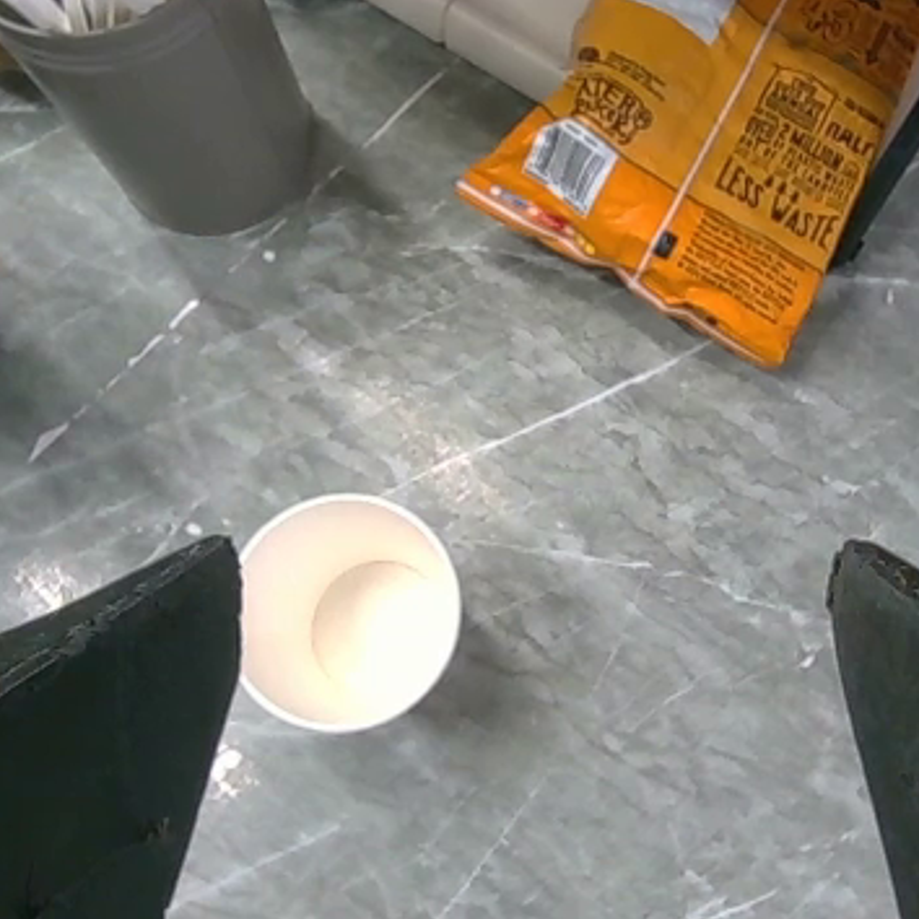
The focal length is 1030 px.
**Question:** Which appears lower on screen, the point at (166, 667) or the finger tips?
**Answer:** the point at (166, 667)

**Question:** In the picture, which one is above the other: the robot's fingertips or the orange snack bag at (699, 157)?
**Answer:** the orange snack bag at (699, 157)

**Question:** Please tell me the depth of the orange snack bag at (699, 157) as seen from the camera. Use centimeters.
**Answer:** 46.8cm

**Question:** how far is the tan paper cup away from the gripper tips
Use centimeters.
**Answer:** 34.2cm

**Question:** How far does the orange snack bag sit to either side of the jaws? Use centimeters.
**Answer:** right by 6.1cm

